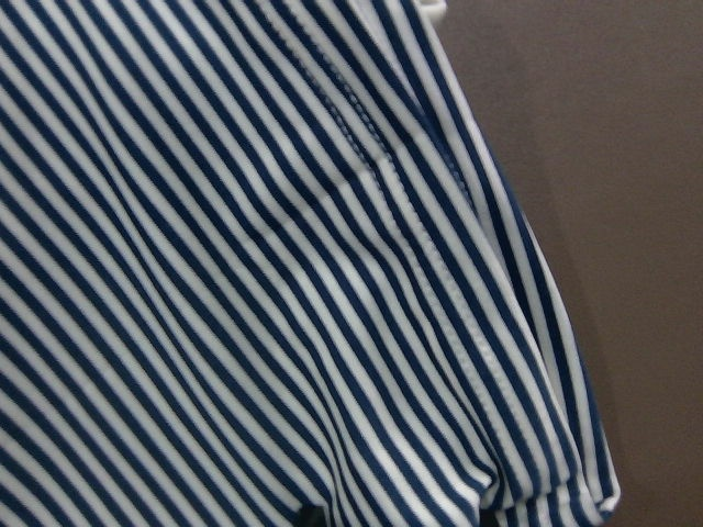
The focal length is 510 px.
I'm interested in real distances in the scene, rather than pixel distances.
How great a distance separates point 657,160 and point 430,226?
0.073m

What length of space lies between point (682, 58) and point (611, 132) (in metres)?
0.031

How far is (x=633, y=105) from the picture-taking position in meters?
0.150

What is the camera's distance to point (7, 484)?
142mm

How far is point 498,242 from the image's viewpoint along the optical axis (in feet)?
0.462

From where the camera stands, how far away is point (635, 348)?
0.150 m

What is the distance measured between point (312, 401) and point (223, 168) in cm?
7.1

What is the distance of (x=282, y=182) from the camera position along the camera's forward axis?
5.53 inches

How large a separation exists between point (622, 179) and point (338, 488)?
4.83 inches

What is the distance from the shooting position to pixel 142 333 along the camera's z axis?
14.6 centimetres

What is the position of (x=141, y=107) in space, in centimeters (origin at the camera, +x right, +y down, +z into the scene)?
(-5.8, -4.2, 13.9)

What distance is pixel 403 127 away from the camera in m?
0.139

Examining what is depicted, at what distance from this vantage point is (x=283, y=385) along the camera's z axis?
14.6 cm

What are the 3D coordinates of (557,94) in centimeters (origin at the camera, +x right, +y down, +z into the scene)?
(6.0, -4.9, 14.9)

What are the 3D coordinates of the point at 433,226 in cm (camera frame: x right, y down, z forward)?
(2.2, -1.0, 13.9)

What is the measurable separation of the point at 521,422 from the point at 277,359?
0.070 m

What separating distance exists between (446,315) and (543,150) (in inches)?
2.23

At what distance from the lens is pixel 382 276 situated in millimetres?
144
